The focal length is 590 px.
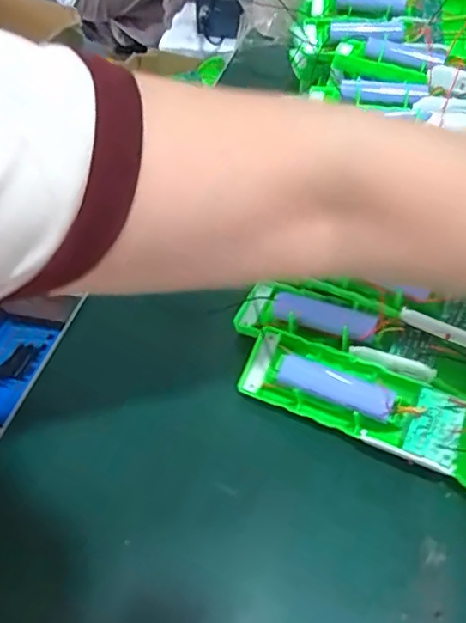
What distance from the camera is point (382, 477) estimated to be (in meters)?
0.33

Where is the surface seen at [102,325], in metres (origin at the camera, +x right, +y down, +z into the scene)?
(-0.082, 0.008, 0.388)

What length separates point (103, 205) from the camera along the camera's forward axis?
0.21 meters

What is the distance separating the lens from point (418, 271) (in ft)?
0.85

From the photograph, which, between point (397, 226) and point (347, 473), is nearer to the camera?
point (397, 226)

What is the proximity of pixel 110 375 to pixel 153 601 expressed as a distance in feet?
0.42

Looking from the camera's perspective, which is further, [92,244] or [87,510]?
[87,510]

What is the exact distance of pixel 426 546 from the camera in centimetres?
30.5

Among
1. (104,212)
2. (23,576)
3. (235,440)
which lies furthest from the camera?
(235,440)

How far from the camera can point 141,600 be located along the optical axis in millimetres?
306

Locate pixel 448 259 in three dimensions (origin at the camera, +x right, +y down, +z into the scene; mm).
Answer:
(94, -23, 252)

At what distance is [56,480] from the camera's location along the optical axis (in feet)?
1.11

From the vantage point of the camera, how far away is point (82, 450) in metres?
0.35

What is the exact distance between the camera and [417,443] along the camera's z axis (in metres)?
0.32

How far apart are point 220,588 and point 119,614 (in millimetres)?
48

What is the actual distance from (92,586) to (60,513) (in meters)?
0.04

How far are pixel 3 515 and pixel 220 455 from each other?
11.3cm

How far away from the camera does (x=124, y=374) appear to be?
37.6 centimetres

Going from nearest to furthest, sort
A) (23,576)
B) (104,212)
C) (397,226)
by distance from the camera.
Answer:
(104,212) → (397,226) → (23,576)

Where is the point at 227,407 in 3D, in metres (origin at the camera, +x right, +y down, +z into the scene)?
(-0.002, 0.057, 0.367)

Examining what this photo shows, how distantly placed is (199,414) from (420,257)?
17.3cm

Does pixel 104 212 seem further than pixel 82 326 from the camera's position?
No

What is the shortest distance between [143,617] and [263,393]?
5.07 inches
